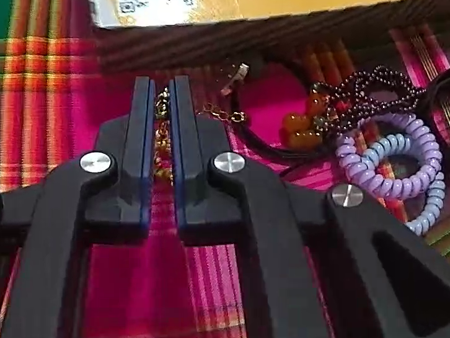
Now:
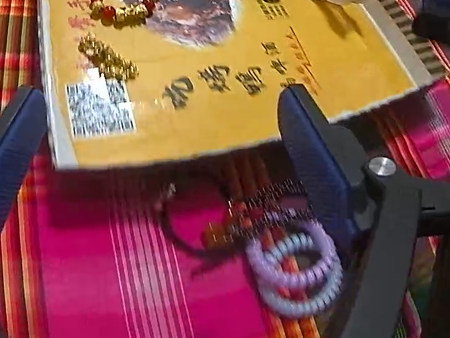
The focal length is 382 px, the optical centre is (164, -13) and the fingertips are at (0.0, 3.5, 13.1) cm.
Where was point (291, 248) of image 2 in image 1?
[389, 151]
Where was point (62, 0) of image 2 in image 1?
out of view
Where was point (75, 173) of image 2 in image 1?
[122, 42]
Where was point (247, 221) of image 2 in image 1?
[334, 114]
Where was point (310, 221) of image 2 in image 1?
[407, 116]
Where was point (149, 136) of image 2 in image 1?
[212, 11]
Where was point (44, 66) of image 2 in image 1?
out of view
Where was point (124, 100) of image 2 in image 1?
out of view
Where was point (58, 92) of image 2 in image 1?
out of view
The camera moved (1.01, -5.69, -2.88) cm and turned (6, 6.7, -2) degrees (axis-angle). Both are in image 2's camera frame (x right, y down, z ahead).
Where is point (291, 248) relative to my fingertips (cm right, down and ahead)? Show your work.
In image 1: (389, 151)
Lens distortion: too large to triangulate
Depth ≈ 17.1 cm
Right of the camera ≈ 7.2 cm
Down from the camera ≈ 14.8 cm
From the fingertips = (right, down, depth) - fingertips = (7.2, 14.8, 17.1) - (0.0, 3.5, 13.1) = (7.2, 11.3, 4.0) cm
Between the fingers? no
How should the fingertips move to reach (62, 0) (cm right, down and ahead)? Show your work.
In image 1: out of view, so can't triangulate
Depth ≈ 28.8 cm
Right of the camera ≈ -7.9 cm
Down from the camera ≈ 1.0 cm
From the fingertips = (right, down, depth) - fingertips = (-7.9, 1.0, 28.8) - (0.0, 3.5, 13.1) = (-7.9, -2.5, 15.7) cm
Between the fingers? no
